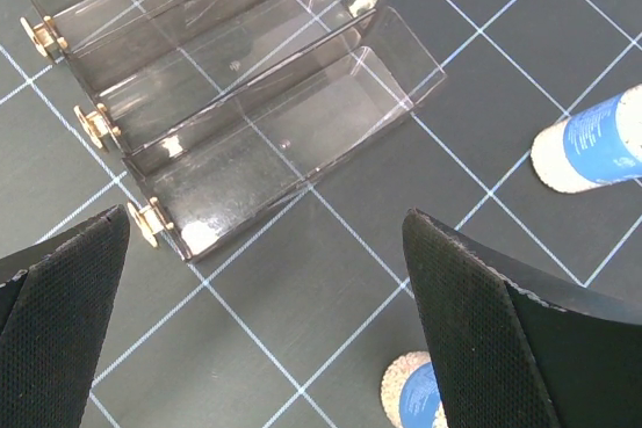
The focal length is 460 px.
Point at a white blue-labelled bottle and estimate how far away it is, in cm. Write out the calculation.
Position in the image: (591, 150)
Endpoints: (581, 113), (614, 182)
Apparent span = sqrt((614 - 581)^2 + (182 - 113)^2) = 76 px
Real span ≈ 5.4 cm
Depth = focal length * real span / apparent span = 460 * 5.4 / 76 = 32.7 cm
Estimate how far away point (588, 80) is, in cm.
40.6
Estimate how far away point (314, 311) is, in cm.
33.9
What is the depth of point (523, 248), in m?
0.364
